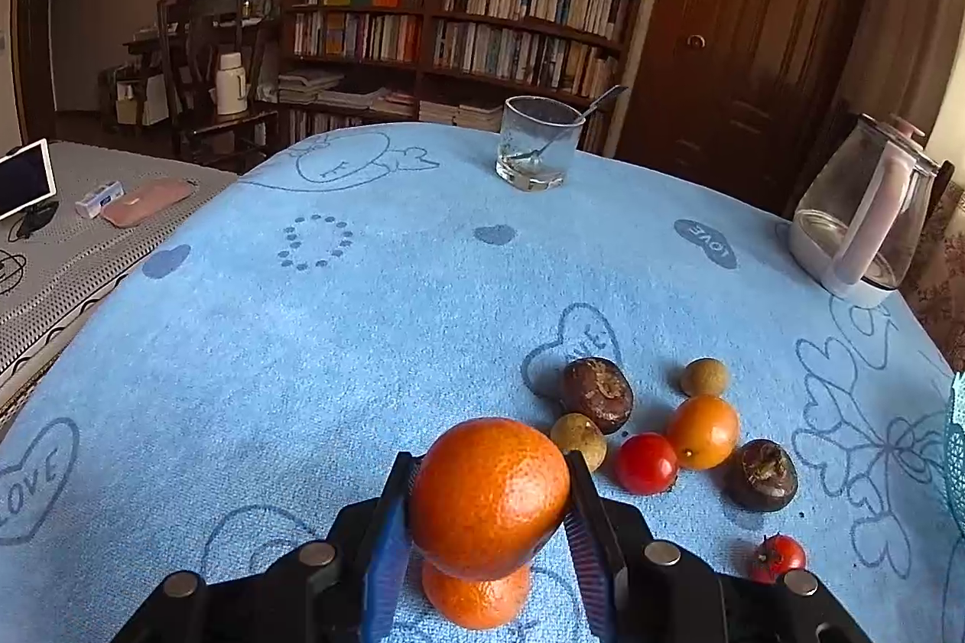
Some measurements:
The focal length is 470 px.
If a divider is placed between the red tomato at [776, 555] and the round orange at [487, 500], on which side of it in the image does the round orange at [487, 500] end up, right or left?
left
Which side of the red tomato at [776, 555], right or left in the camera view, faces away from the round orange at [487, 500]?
right
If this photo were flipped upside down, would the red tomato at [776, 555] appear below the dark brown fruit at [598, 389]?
no
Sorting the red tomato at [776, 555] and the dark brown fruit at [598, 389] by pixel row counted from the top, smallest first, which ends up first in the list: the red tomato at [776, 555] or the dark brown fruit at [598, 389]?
the dark brown fruit
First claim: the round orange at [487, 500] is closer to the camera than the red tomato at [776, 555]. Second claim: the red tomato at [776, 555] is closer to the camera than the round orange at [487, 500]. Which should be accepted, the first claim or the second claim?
the first claim
